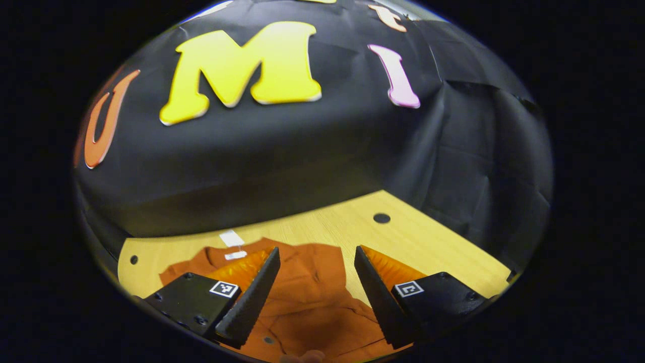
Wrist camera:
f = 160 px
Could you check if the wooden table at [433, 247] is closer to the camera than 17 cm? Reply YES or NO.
NO.
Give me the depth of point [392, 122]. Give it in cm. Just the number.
40.4
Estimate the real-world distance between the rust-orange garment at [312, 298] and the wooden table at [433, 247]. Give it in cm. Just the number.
32.0
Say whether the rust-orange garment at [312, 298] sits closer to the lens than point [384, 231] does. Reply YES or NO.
YES.
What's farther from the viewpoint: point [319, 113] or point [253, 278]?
point [319, 113]
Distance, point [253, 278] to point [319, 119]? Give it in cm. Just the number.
34.9
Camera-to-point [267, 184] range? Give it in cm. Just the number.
36.5
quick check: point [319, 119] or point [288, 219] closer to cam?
point [319, 119]
